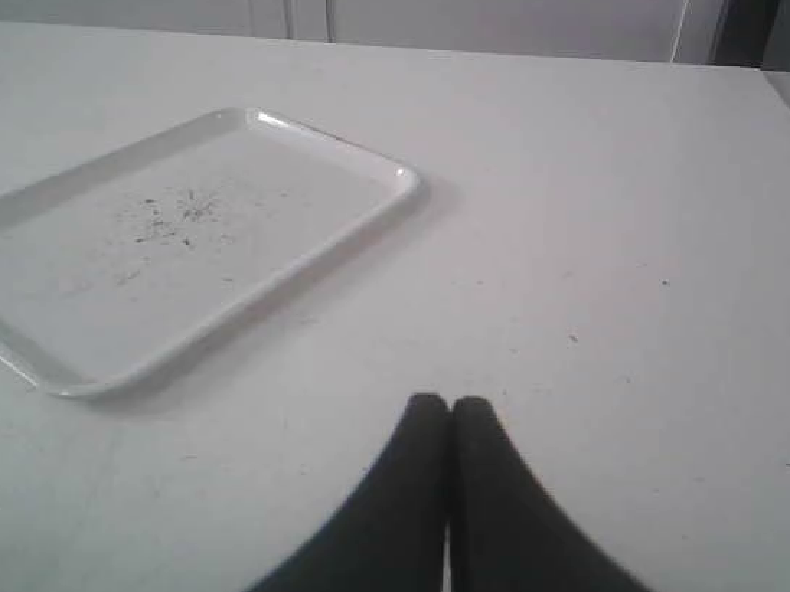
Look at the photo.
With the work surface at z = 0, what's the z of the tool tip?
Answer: approx. 15.2cm
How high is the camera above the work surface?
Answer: approx. 24.9cm
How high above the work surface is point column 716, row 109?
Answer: approx. 0.0cm
